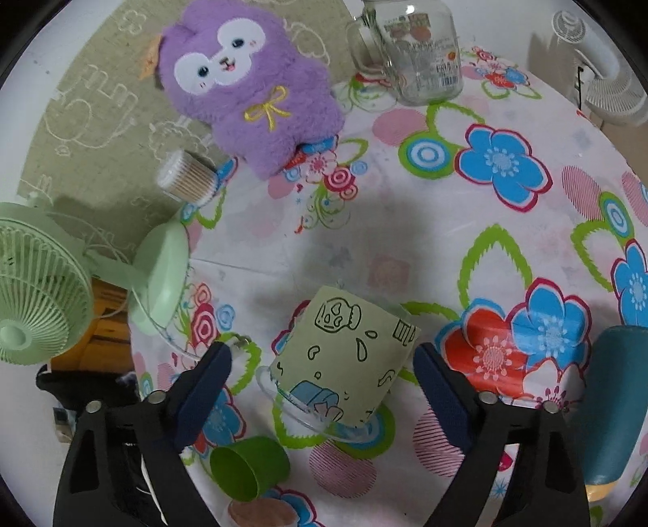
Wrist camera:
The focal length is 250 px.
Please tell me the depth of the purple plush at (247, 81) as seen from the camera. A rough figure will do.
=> approximately 0.16 m
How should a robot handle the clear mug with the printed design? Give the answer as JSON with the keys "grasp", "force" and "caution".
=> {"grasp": "by the handle or around the body", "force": "gentle but secure", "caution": "it may be breakable, so keep it upright and avoid knocking it"}
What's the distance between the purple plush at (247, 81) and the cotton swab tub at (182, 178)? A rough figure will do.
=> approximately 0.15 m
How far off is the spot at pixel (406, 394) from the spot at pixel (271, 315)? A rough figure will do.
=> approximately 0.13 m
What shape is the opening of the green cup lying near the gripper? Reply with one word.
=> Round
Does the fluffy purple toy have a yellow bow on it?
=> Yes, it does.
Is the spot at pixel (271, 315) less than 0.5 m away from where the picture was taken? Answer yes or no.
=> yes
